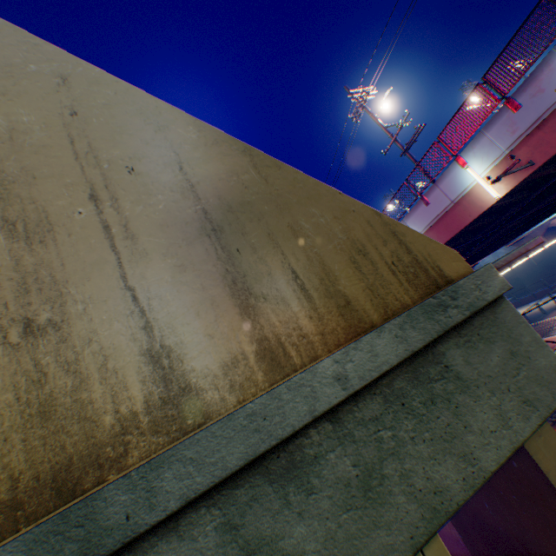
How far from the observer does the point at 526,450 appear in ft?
5.05

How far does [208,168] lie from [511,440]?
86.1 inches

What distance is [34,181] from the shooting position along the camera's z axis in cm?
155

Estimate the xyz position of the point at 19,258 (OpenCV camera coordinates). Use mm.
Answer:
(-1248, -94, 1343)

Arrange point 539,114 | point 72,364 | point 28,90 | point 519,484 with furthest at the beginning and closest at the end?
point 539,114
point 28,90
point 519,484
point 72,364

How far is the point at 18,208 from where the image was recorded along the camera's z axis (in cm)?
146

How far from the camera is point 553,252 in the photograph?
44062 millimetres

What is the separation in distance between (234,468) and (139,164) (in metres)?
1.72

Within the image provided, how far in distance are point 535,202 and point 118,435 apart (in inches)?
717

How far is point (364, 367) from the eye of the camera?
1.27 meters

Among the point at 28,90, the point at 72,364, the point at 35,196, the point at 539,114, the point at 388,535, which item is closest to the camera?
the point at 388,535

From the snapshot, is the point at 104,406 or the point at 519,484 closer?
the point at 104,406

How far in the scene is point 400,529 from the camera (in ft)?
3.54

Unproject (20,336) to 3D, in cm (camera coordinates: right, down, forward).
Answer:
(-111, 25, 119)

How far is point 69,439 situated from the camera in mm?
1065

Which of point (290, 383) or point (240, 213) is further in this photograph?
point (240, 213)

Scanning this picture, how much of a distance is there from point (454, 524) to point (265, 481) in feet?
8.06

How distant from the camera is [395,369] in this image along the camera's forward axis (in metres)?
1.37

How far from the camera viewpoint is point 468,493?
1.17 m

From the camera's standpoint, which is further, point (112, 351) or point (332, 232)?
point (332, 232)

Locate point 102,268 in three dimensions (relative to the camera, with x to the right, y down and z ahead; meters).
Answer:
(-0.88, -0.05, 1.39)

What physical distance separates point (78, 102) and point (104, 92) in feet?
0.63

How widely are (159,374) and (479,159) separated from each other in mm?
14612
